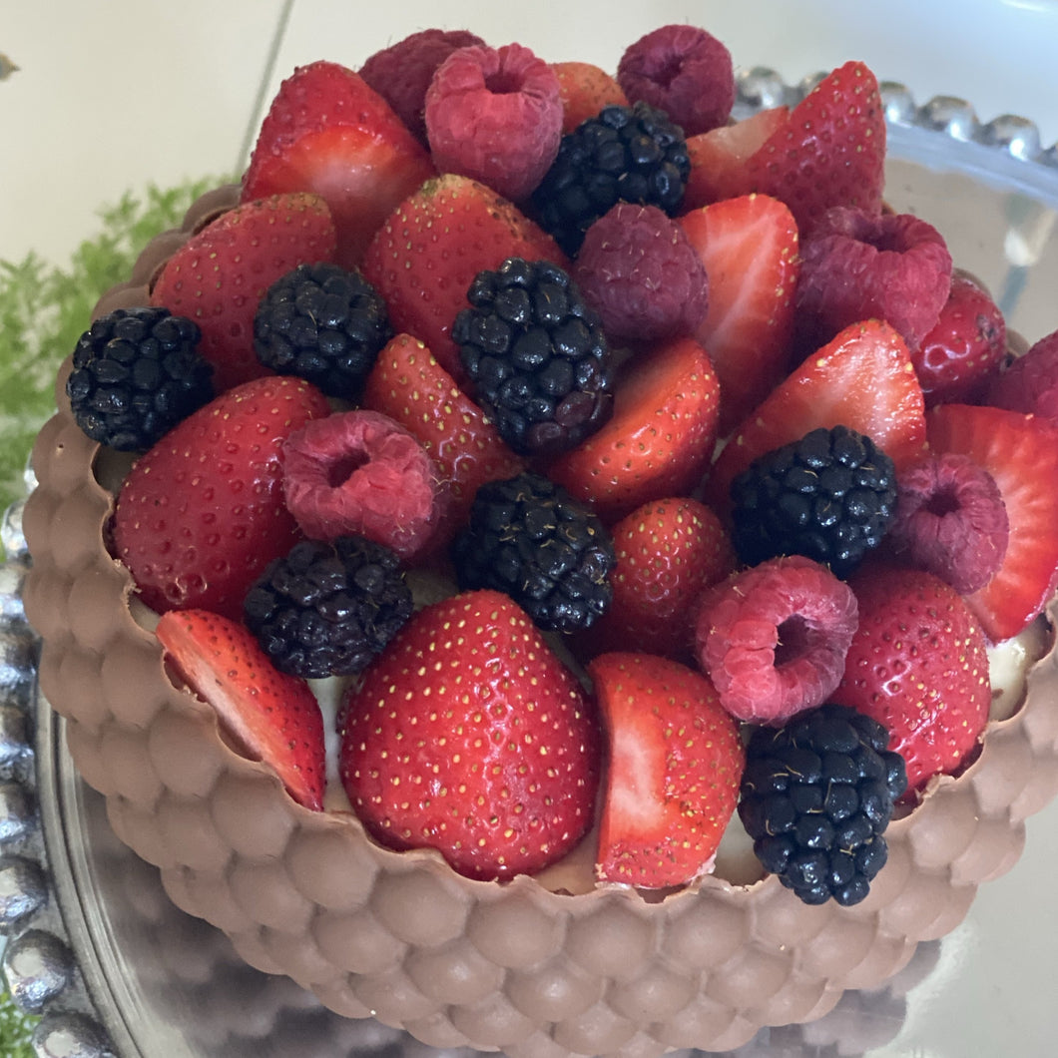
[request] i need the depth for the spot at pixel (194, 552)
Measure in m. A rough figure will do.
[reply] Around 0.22 m.
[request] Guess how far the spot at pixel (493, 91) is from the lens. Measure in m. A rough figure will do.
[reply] Around 0.25 m.
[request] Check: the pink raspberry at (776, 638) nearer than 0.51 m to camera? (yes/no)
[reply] Yes.
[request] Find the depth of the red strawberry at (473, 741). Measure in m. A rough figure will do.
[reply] Around 0.21 m.
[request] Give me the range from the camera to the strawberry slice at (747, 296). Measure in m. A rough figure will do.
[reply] Around 0.25 m.
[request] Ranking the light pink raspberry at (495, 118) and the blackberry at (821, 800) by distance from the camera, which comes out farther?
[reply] The light pink raspberry.
